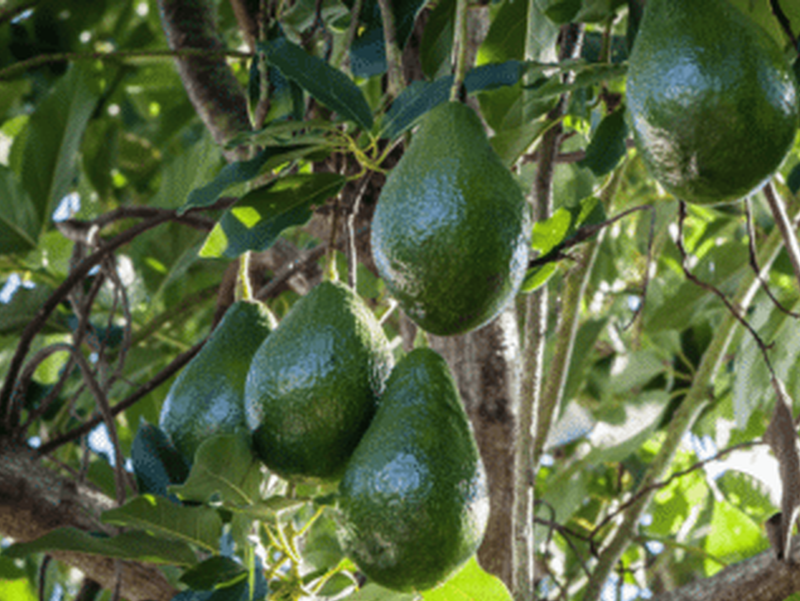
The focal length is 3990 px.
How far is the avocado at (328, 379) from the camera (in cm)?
207.8
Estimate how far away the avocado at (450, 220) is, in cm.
202.9
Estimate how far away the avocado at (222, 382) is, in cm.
214.8
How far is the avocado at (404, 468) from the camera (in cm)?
203.4
